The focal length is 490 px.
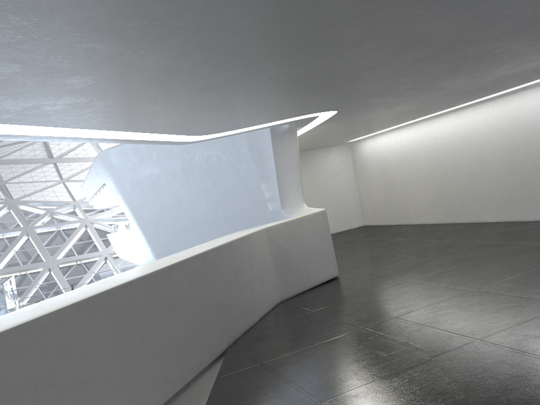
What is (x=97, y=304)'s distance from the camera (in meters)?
5.53

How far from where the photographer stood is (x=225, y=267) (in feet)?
28.1

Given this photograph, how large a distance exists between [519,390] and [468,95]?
9855 millimetres

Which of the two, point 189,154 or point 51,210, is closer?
point 189,154

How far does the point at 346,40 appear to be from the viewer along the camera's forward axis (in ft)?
17.9

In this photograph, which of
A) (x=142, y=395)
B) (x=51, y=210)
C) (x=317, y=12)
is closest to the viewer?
(x=317, y=12)

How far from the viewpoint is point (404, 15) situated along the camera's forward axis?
16.5 ft

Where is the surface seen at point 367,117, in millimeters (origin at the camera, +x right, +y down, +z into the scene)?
(2686, -2336, 13483)

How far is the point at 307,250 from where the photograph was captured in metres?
11.4

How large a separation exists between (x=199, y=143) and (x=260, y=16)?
46.4 ft

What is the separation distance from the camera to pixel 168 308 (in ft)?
22.3

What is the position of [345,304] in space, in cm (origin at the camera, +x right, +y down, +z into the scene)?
(145, 196, 939)

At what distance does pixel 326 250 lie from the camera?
1186cm

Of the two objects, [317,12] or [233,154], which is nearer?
[317,12]

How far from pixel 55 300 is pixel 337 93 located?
5720 mm

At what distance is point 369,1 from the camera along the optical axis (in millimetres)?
4389

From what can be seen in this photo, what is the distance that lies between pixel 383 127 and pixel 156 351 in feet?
43.7

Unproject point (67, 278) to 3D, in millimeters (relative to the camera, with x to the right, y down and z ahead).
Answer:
(-18909, 7073, 45299)

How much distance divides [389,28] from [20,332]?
489 cm

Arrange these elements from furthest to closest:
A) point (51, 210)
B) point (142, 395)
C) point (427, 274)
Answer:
1. point (51, 210)
2. point (427, 274)
3. point (142, 395)

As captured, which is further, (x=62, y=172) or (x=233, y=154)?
(x=62, y=172)

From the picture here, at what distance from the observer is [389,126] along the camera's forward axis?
17.6 m

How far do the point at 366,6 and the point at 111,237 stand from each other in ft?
109
